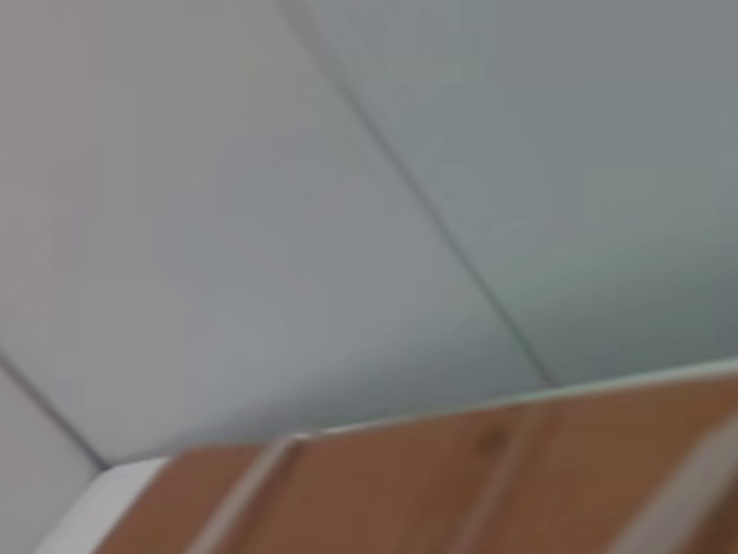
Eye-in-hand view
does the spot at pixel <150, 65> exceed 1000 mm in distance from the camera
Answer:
nope
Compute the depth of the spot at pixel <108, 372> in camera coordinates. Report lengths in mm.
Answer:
Roughly 912 mm.
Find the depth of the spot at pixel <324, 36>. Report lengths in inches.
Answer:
Estimated at 26 in.
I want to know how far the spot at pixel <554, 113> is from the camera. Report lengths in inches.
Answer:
It's 24 in away.
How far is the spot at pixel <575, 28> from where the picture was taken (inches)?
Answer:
It's roughly 23 in from the lens.
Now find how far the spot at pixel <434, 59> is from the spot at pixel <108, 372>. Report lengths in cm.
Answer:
Best guess: 40 cm.
